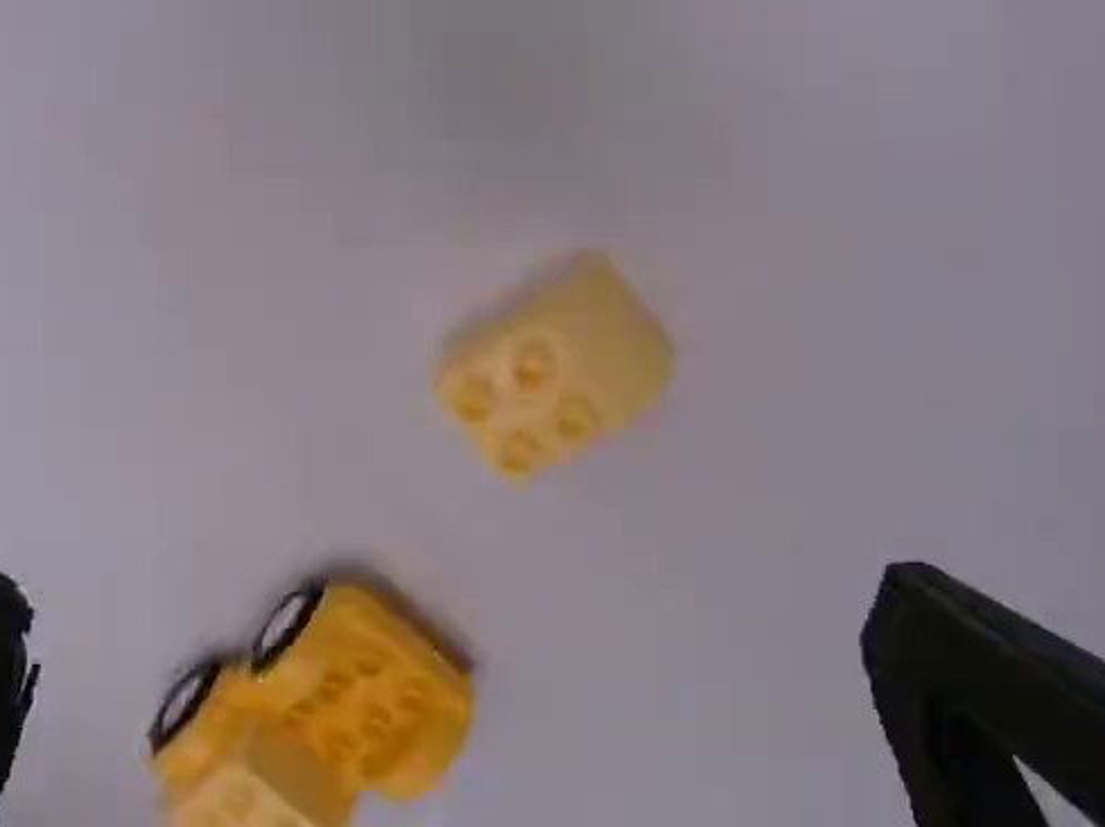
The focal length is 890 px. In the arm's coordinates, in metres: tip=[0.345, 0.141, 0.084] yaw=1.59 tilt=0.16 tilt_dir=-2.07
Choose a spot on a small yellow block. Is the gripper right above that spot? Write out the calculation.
Small yellow block: pixel (550, 373)
Where the gripper would land: (526, 256)
Offset right in the picture: about 0.008 m
Offset up in the picture: about -0.021 m
Picture right, in the arm's axes = (cos(yaw), sin(yaw)) = (cos(1.59), sin(1.59)) = (-0.019, 1.000)
Picture up, in the arm's axes = (-sin(yaw), cos(yaw)) = (-1.000, -0.019)
Move = offset right * picture right + offset up * picture up = 0.008 * (-0.019, 1.000) + (-0.021) * (-1.000, -0.019) = (0.021, 0.008) m
Target = tip + move = (0.345, 0.141) + (0.021, 0.008) = (0.366, 0.149) m
Distance to move = sqrt(0.021^2 + 0.008^2) = 0.022 m
Lined up (within 0.02 m)? 0.022 >= 0.02, so no
